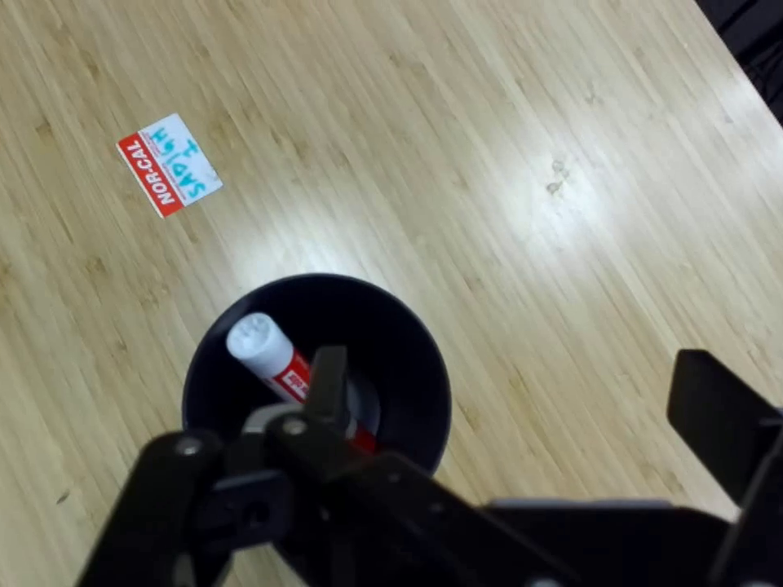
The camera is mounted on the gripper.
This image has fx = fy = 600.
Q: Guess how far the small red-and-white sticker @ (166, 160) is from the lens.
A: 32.6 cm
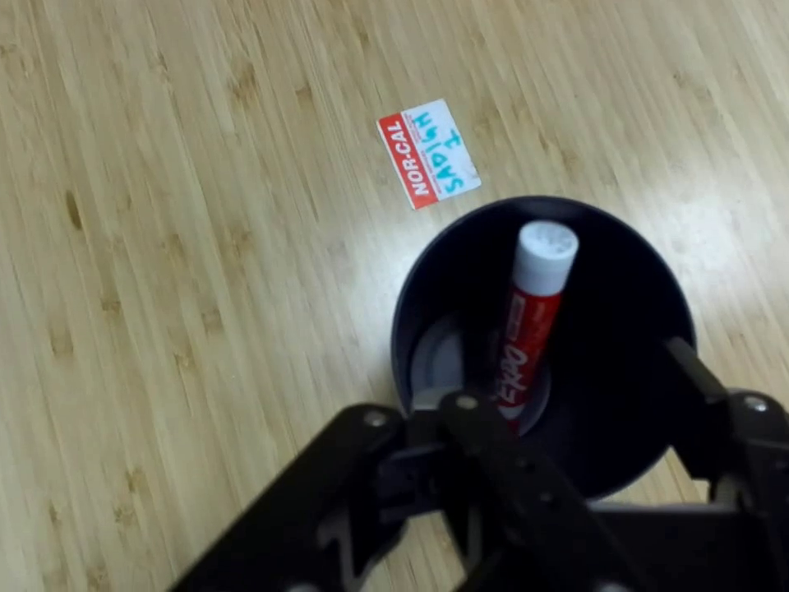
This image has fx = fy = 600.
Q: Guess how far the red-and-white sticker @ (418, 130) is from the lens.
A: 30.3 cm
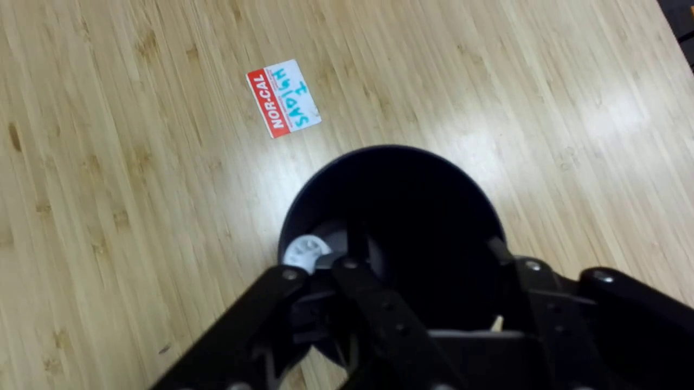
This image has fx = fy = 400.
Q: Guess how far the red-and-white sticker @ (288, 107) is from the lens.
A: 27.6 cm
